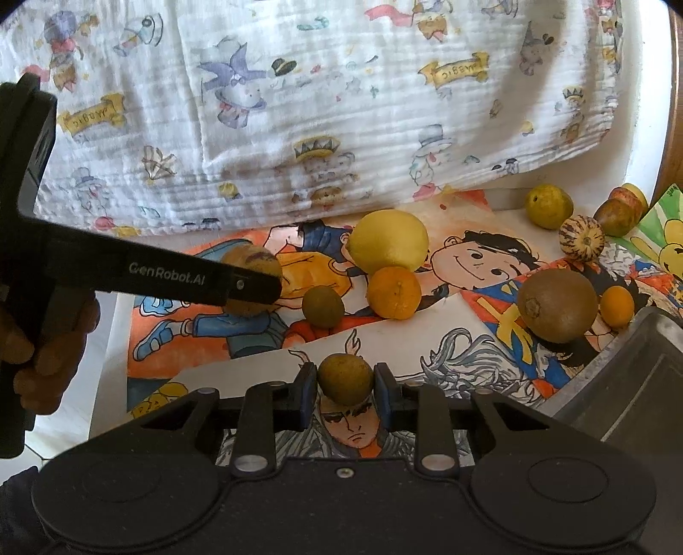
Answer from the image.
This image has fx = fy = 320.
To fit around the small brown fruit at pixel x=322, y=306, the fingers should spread 3.1cm.
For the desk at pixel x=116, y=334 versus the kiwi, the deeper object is the desk.
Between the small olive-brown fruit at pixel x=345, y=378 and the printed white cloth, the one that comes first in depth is the small olive-brown fruit.
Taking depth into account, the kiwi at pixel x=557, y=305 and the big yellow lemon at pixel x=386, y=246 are 12.8cm apart.
